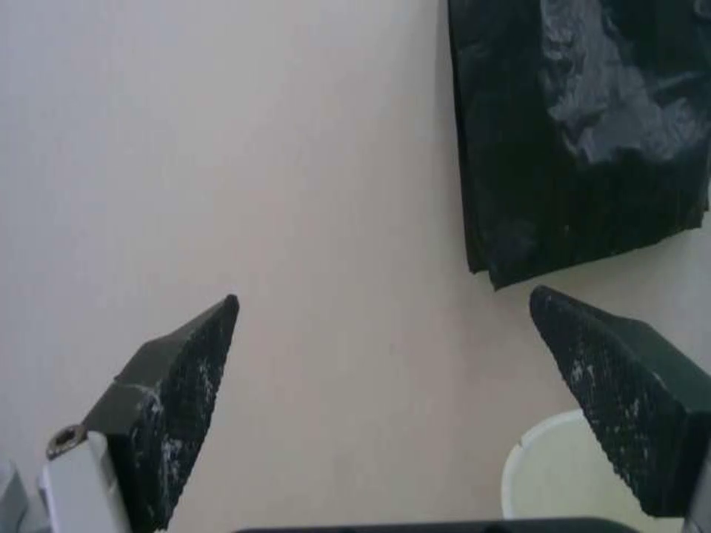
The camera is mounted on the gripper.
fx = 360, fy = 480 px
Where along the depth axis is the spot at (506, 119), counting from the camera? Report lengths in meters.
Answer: The spot at (506, 119) sits about 0.384 m away.
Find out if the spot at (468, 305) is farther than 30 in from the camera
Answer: no
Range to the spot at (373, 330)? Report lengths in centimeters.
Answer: Somewhere near 47.3 cm.
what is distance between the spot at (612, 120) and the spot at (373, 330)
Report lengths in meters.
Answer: About 0.320 m apart.
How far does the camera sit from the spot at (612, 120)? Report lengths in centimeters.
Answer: Depth: 37.8 cm.
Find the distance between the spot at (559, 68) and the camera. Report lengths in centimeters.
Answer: Roughly 36.7 cm from the viewpoint.
